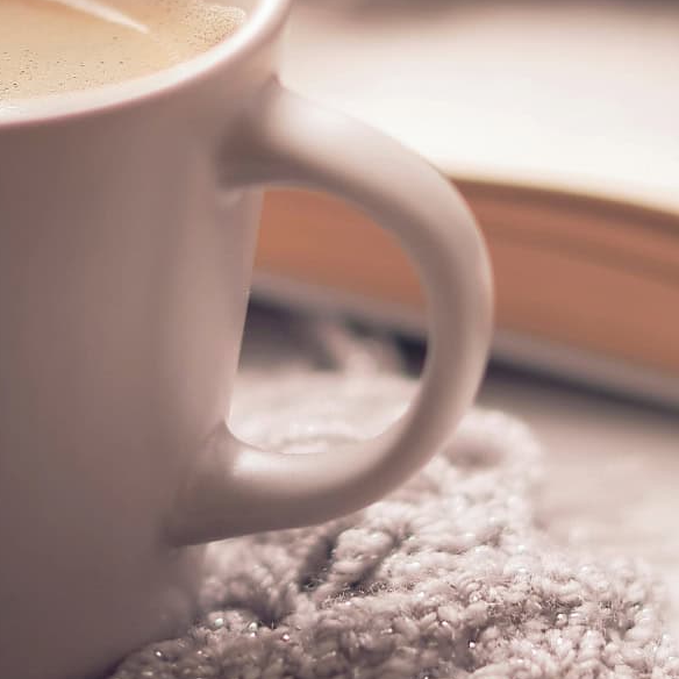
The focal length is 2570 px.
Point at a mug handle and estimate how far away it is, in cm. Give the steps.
Position in the image: (451, 323)
Edges: (308, 520), (384, 135)
Span in pixels = sqrt((384 - 308)^2 + (520 - 135)^2) = 392 px
Actual span ≈ 5.3 cm
Depth = focal length * actual span / span in pixels = 2570 * 5.3 / 392 = 34.7 cm
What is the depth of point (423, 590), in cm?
37.4
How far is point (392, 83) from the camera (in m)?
0.493
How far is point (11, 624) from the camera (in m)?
0.346
